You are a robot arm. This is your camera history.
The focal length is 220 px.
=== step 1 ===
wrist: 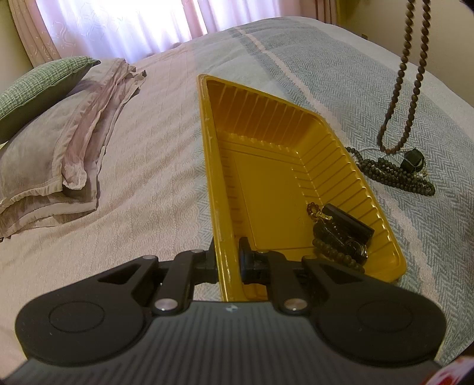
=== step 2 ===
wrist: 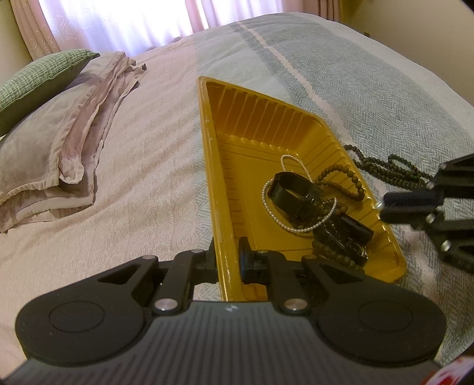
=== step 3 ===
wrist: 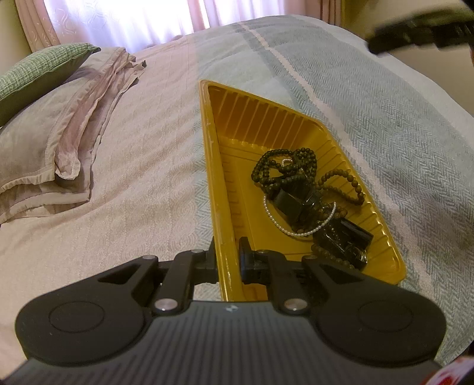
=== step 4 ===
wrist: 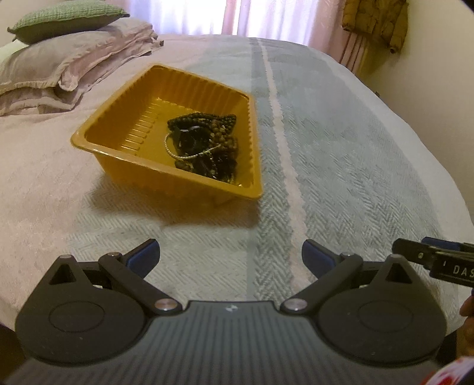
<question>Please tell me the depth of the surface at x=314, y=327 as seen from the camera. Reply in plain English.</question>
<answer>Measured from the camera, the surface at x=314, y=327 is 4.9cm away.</answer>
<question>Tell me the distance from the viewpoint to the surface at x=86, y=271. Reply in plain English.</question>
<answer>The surface at x=86, y=271 has a depth from the camera of 7.6cm.</answer>
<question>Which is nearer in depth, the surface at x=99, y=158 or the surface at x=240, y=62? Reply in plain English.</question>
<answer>Between the surface at x=99, y=158 and the surface at x=240, y=62, the one that comes first in depth is the surface at x=99, y=158.</answer>
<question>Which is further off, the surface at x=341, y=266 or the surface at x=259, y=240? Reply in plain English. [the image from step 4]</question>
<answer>Of the two, the surface at x=341, y=266 and the surface at x=259, y=240, the farther is the surface at x=259, y=240.</answer>
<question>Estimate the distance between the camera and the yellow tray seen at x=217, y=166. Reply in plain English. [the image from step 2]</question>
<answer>The distance from the camera to the yellow tray seen at x=217, y=166 comes out to 15.3cm.</answer>
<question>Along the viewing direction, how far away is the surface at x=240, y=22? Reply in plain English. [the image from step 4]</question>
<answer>From the lens, the surface at x=240, y=22 is about 147.5cm away.</answer>
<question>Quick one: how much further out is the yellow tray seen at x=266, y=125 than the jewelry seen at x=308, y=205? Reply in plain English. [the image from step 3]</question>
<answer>The depth gap between the jewelry seen at x=308, y=205 and the farther yellow tray seen at x=266, y=125 is 7.6cm.</answer>
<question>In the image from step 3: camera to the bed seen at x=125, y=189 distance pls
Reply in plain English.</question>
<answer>The distance between the lens and the bed seen at x=125, y=189 is 33.6cm.</answer>
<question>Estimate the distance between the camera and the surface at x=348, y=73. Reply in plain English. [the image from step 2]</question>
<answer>Looking through the camera, the surface at x=348, y=73 is about 47.2cm away.</answer>
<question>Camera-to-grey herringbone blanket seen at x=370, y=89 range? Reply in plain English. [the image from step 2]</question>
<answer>The camera sees the grey herringbone blanket seen at x=370, y=89 at a depth of 41.6cm.</answer>
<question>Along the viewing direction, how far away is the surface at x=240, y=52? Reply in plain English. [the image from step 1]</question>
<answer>The surface at x=240, y=52 sits 73.3cm from the camera.</answer>
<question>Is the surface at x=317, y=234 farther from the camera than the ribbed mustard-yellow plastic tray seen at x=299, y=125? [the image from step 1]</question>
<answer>no</answer>
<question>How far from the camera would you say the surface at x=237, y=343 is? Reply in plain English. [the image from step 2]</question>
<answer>From the lens, the surface at x=237, y=343 is about 4.5cm away.</answer>
